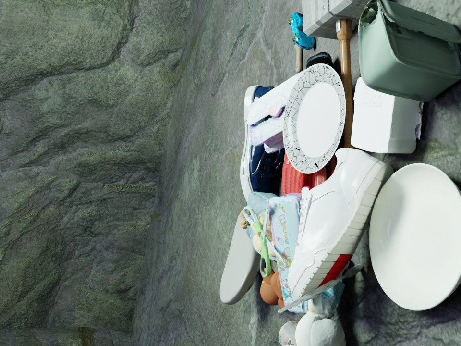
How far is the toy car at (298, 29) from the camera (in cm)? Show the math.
Edge pixels: (291, 14), (311, 49)
Actual size parallel to the image plane ≈ 8.8 cm
Size in pixels = √((311 - 291)² + (49 - 14)²) = 40 px
Focal length ≈ 440 px
Distance from the camera = focal length × actual size / size in pixels = 440 × 8.8 / 40 = 96.8 cm
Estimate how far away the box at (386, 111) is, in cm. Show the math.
Edge pixels: (361, 77), (361, 149)
Actual size parallel to the image plane ≈ 10.4 cm
Size in pixels = 149 - 77 = 72 px
Distance from the camera = focal length × actual size / size in pixels = 440 × 10.4 / 72 = 63.6 cm
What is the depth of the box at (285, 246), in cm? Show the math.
Edge pixels: (283, 195), (290, 311)
Actual size parallel to the image plane ≈ 20.5 cm
Size in pixels = √((290 - 283)² + (311 - 195)²) = 116 px
Distance from the camera = focal length × actual size / size in pixels = 440 × 20.5 / 116 = 77.8 cm
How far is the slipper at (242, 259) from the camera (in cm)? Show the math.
Edge pixels: (241, 216), (220, 298)
Actual size parallel to the image plane ≈ 20.4 cm
Size in pixels = √((241 - 220)² + (298 - 216)²) = 85 px
Distance from the camera = focal length × actual size / size in pixels = 440 × 20.4 / 85 = 105.6 cm
